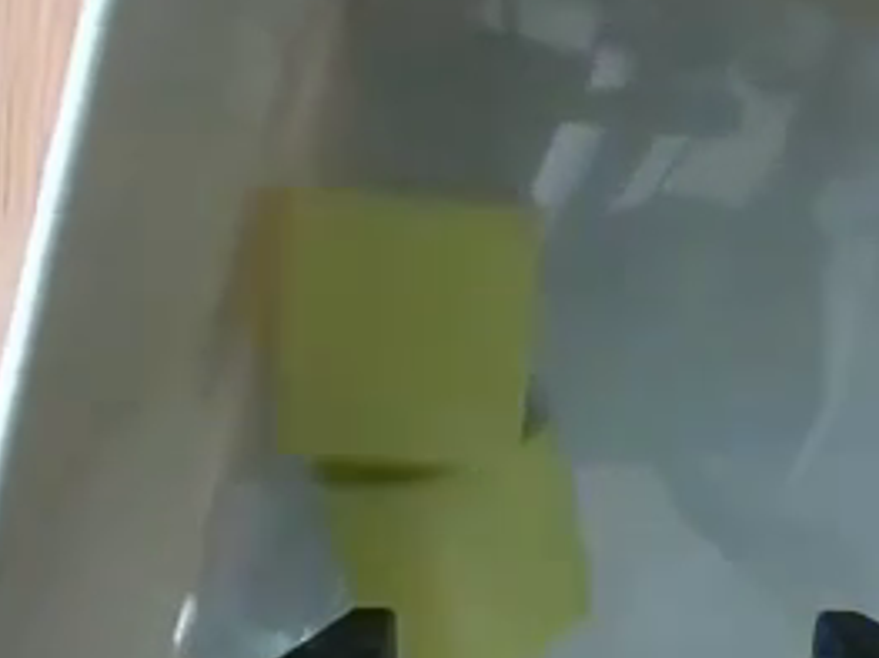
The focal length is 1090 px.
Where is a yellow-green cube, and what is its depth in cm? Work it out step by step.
Position in the image: (462, 539)
Endpoints: (353, 587), (579, 540)
Size in the image = √((579 − 353)² + (587 − 540)²) = 231 px
Physical size ≈ 3.1 cm
Distance = focal length × physical size ÷ size in the image = 1090 × 3.1 ÷ 231 = 14.6 cm
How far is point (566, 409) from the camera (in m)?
0.163
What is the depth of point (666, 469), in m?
0.167
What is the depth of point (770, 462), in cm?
16.8
